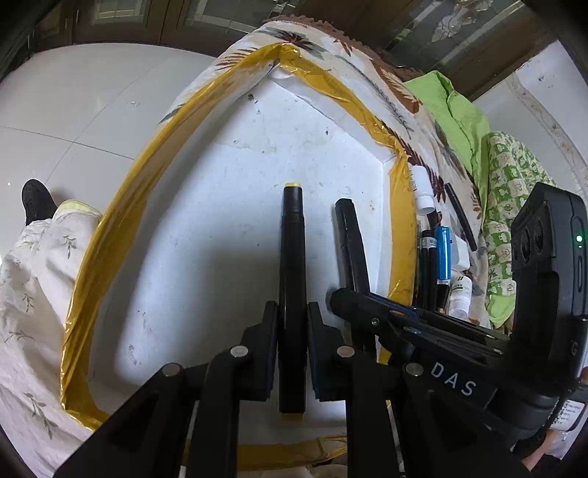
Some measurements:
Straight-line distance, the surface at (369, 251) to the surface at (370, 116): 15 cm.
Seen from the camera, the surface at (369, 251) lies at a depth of 19 cm.
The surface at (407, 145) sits 30 cm from the camera.
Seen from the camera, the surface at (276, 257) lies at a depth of 14 cm.
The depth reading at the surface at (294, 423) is 11 cm.
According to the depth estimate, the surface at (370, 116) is 20 cm from the camera.
